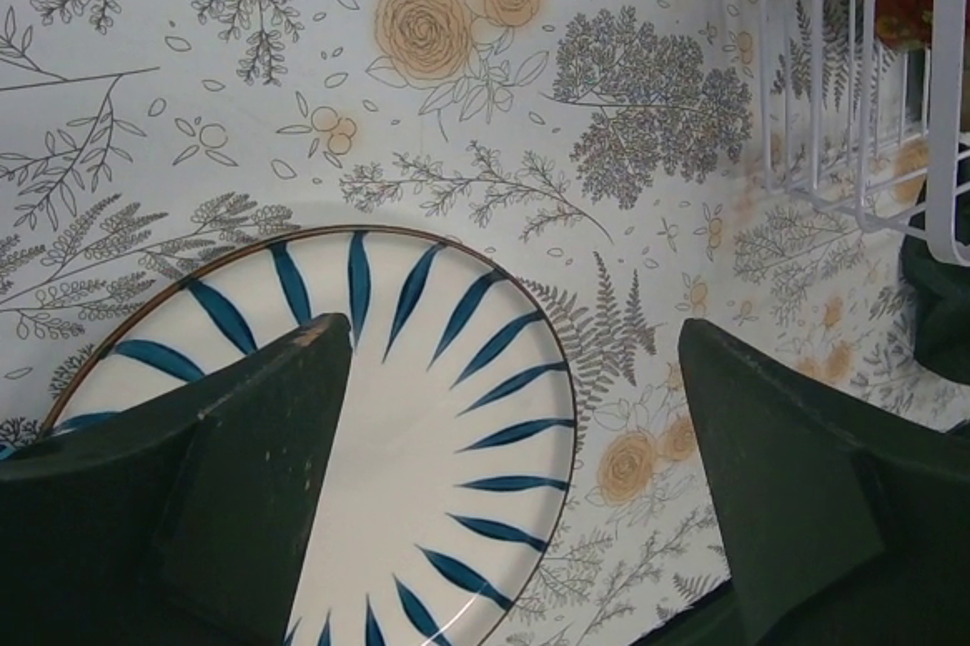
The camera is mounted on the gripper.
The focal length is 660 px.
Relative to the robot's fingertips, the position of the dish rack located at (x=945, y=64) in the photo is higher.
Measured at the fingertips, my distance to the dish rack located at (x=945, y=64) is 19.4 cm.
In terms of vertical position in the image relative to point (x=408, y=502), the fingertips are further up.
